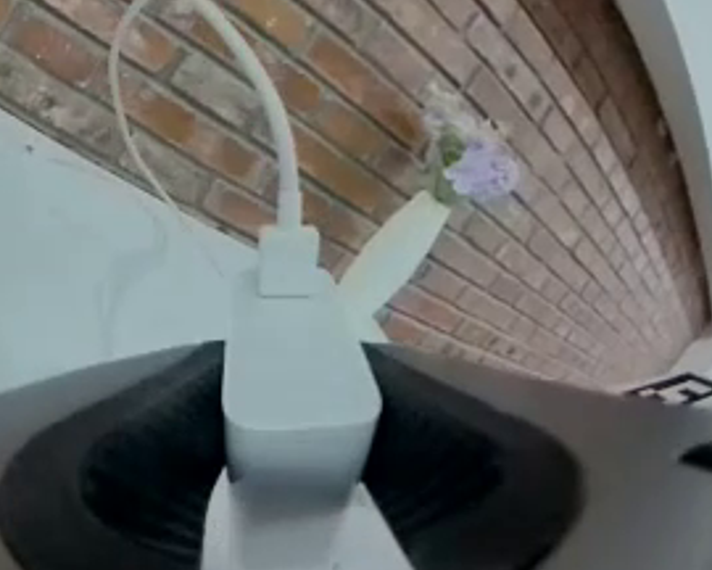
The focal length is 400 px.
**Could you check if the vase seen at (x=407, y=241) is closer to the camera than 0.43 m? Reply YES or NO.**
NO.

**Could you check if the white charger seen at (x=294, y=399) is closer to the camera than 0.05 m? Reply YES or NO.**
NO.

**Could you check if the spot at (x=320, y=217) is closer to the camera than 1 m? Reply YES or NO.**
YES.

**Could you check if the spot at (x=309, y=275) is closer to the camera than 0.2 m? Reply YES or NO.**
YES.

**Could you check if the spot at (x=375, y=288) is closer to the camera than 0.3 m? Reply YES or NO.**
NO.

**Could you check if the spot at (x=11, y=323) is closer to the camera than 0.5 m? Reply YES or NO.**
YES.

